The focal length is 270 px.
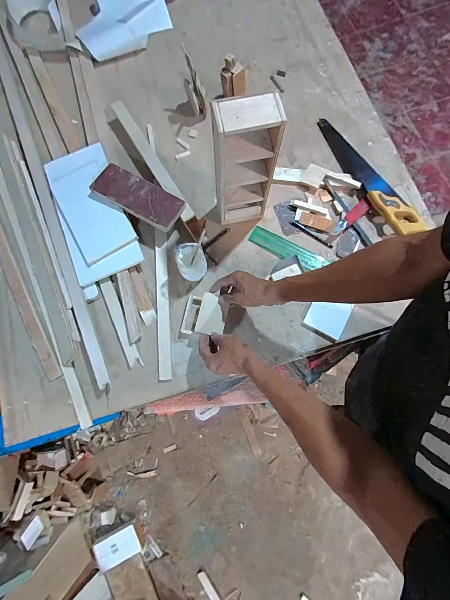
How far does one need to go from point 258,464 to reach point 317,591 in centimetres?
53.2

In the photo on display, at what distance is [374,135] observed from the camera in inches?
29.40

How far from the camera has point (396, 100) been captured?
1480 millimetres

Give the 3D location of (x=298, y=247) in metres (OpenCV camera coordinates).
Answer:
(0.184, -0.133, 0.677)

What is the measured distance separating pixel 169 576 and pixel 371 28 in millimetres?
3009

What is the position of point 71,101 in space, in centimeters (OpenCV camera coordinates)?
(-46.5, -59.8, 81.2)

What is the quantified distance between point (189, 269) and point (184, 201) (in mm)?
180

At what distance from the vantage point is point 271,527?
116.8 centimetres

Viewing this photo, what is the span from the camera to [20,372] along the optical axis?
636 mm

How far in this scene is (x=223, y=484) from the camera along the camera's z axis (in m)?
1.209

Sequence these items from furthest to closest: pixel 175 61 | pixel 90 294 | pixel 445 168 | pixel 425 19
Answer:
pixel 425 19, pixel 445 168, pixel 175 61, pixel 90 294

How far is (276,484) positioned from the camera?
122.0cm

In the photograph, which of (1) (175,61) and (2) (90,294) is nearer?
(2) (90,294)

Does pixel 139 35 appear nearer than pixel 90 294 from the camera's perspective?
No

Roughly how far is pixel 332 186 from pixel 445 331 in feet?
1.773

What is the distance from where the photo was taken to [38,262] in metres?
0.686

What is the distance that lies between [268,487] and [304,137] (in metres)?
1.378

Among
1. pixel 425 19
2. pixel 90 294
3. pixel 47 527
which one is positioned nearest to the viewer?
pixel 90 294

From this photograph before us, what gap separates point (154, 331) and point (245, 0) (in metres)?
1.129

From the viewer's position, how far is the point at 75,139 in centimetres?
78.8

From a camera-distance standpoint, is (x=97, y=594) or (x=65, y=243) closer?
(x=65, y=243)

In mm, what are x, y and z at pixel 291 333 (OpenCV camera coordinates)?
(157, 79, 636)

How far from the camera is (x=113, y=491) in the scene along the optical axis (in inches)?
47.93
